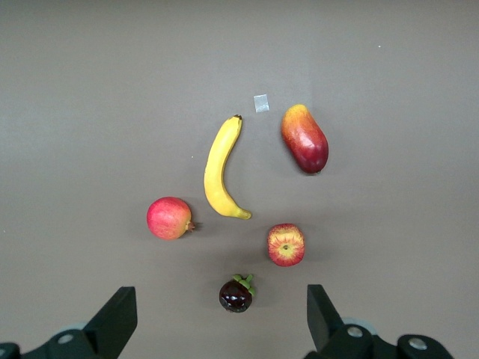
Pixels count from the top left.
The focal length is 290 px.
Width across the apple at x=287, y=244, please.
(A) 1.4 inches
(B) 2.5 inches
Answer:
B
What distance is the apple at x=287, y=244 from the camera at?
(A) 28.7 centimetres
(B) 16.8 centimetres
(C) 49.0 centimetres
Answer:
C
